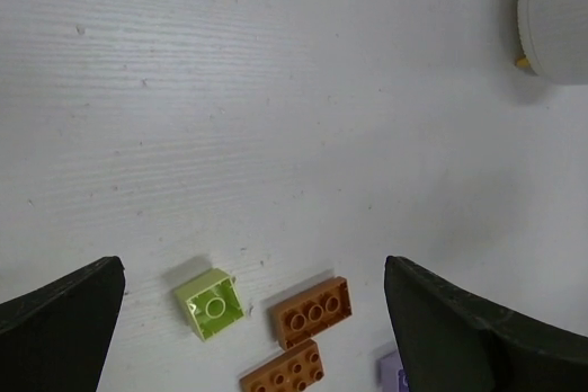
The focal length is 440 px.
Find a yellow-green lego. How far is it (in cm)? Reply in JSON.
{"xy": [208, 299], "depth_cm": 26.7}
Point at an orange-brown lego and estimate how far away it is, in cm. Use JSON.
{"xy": [283, 377], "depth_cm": 31.6}
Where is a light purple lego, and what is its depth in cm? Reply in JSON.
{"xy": [393, 380], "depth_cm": 37.0}
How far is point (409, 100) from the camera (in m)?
0.359
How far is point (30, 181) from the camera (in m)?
0.227
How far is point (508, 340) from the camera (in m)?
0.075
